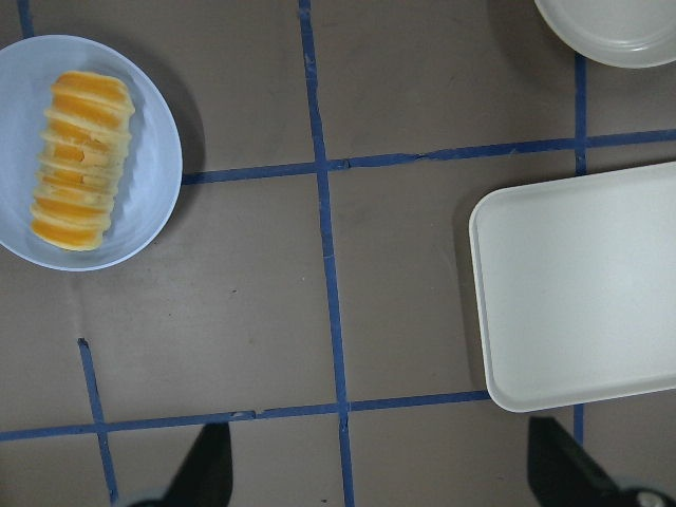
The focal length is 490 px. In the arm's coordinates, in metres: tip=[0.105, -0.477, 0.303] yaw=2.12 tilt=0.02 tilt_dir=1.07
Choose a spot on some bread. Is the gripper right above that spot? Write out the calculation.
Bread: at (86, 136)
Where the gripper would land: (352, 276)
Error right in the image: about -0.214 m
Error up in the image: about 0.127 m
Image right, in the arm's axes = (cos(yaw), sin(yaw)) = (cos(2.12), sin(2.12)) = (-0.522, 0.853)
Image up, in the arm's axes = (-sin(yaw), cos(yaw)) = (-0.853, -0.522)
Move = error right * image right + error up * image up = -0.214 * (-0.522, 0.853) + 0.127 * (-0.853, -0.522) = (0.003, -0.249) m
Goal = tip + move = (0.105, -0.477) + (0.003, -0.249) = (0.108, -0.726) m
Length of the move = sqrt(0.003^2 + (-0.249)^2) = 0.249 m
Lined up (within 0.02 m)? 0.249 >= 0.02, so no
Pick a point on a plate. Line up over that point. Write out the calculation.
Plate: at (32, 63)
Where the gripper would land: (352, 276)
Error right in the image: about -0.271 m
Error up in the image: about 0.193 m
Image right, in the arm's axes = (cos(yaw), sin(yaw)) = (cos(2.12), sin(2.12)) = (-0.522, 0.853)
Image up, in the arm's axes = (-sin(yaw), cos(yaw)) = (-0.853, -0.522)
Move = error right * image right + error up * image up = -0.271 * (-0.522, 0.853) + 0.193 * (-0.853, -0.522) = (-0.023, -0.332) m
Goal = tip + move = (0.105, -0.477) + (-0.023, -0.332) = (0.082, -0.809) m
Length of the move = sqrt((-0.023)^2 + (-0.332)^2) = 0.333 m
Lined up before moving (within 0.02 m)? 0.333 >= 0.02, so no
